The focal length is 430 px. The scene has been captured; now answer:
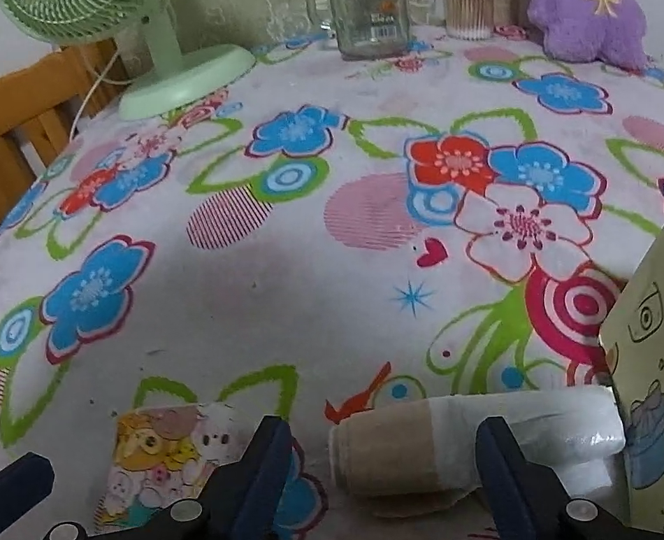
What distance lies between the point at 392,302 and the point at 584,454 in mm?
98

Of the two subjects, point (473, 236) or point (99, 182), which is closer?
point (473, 236)

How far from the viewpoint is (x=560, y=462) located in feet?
0.355

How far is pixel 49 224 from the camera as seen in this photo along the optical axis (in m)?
0.306

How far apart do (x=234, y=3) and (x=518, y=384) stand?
56.8 centimetres

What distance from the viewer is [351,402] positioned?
0.150 metres

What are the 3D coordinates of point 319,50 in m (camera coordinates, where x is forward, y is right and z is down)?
(0.456, -0.020, -0.255)

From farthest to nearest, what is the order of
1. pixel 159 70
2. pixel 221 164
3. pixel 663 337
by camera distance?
1. pixel 159 70
2. pixel 221 164
3. pixel 663 337

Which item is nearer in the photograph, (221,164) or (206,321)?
(206,321)

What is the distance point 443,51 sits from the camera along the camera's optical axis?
1.292 feet

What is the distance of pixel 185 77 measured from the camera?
0.422 metres

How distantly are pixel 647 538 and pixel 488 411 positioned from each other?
0.069 m

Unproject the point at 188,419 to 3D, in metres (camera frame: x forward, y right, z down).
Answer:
(0.130, -0.048, 0.047)

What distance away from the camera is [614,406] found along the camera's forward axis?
0.356 feet

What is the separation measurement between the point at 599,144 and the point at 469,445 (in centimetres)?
23.2

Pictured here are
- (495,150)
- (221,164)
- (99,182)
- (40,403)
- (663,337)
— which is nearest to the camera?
(663,337)

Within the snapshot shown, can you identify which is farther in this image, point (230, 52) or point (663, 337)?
point (230, 52)

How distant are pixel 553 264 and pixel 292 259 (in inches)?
4.82

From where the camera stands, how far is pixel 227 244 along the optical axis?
0.748ft

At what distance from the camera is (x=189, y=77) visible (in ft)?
1.379

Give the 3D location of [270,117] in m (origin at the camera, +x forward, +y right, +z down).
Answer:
(0.336, -0.052, -0.124)

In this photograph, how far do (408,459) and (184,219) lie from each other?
7.88 inches

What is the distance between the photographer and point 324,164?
0.873 ft
